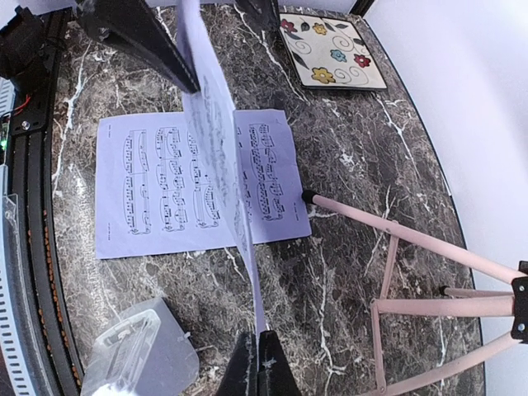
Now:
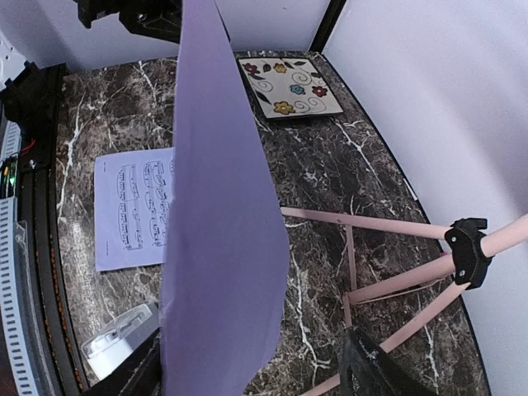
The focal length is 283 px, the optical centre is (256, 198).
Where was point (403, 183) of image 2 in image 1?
[440, 176]
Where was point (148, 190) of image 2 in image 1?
[159, 163]
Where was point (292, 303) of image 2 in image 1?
[315, 304]
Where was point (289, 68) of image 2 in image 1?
[329, 29]
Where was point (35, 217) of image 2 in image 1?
[27, 189]
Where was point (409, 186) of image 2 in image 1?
[445, 180]
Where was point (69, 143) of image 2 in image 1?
[69, 100]
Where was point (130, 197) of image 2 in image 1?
[138, 170]
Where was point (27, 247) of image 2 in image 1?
[18, 225]
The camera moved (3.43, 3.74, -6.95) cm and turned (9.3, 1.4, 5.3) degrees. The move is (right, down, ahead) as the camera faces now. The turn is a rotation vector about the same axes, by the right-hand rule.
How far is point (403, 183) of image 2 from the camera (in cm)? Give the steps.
Same point in image 1: (440, 176)
Lens distortion: too large to triangulate
Estimated depth ≈ 59.0 cm
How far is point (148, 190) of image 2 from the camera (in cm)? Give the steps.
Same point in image 1: (159, 163)
Lens distortion: too large to triangulate
Estimated depth ≈ 44.3 cm
